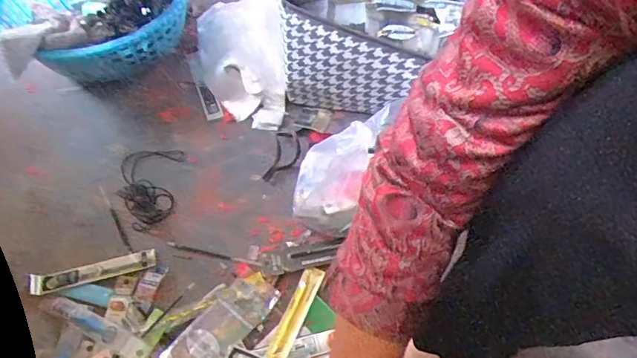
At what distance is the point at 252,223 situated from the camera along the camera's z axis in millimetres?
646

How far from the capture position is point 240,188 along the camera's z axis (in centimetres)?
67.6

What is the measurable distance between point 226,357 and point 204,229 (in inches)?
7.17

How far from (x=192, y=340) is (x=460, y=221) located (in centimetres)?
38.3

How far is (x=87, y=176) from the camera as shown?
2.263ft

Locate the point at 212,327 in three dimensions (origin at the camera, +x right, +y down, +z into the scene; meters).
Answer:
(-0.127, 0.178, 0.566)

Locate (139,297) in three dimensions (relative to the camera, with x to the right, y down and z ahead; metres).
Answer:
(-0.225, 0.149, 0.594)

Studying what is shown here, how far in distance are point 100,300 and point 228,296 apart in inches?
6.45

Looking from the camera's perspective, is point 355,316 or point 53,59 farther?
point 53,59

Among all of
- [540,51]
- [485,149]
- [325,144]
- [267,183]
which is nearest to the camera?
[540,51]

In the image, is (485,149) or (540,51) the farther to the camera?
(485,149)

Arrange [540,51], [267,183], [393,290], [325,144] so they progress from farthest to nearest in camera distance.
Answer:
1. [267,183]
2. [325,144]
3. [393,290]
4. [540,51]

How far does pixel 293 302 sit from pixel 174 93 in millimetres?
394

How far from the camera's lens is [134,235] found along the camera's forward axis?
64.1cm

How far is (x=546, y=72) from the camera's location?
18.7cm

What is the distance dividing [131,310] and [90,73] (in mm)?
394

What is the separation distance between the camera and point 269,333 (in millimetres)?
555

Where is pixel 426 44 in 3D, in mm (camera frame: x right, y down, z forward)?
(159, -198, 696)

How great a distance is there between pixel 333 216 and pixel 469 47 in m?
0.385

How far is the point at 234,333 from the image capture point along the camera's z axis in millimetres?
563

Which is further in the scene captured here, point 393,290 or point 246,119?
point 246,119

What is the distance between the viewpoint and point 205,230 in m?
0.642

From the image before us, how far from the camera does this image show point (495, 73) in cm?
20.8
